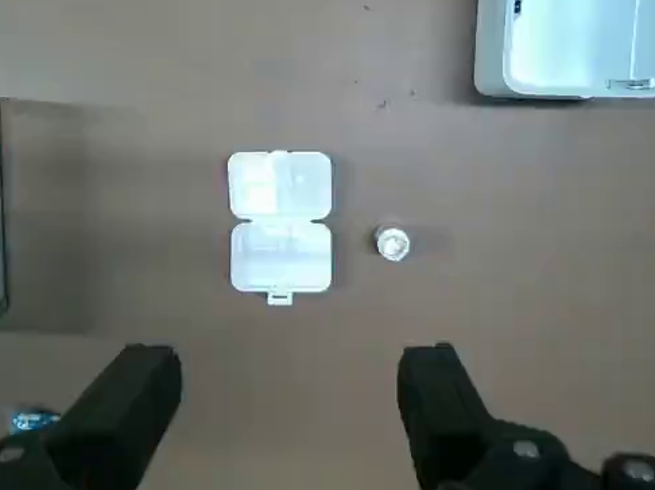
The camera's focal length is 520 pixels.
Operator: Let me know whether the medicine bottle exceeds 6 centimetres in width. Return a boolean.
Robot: false
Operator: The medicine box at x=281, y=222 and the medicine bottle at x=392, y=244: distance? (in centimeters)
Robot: 12.4 centimetres
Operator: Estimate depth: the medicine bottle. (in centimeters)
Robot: 53.9 centimetres
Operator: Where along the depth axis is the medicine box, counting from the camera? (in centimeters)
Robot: 57.3 centimetres
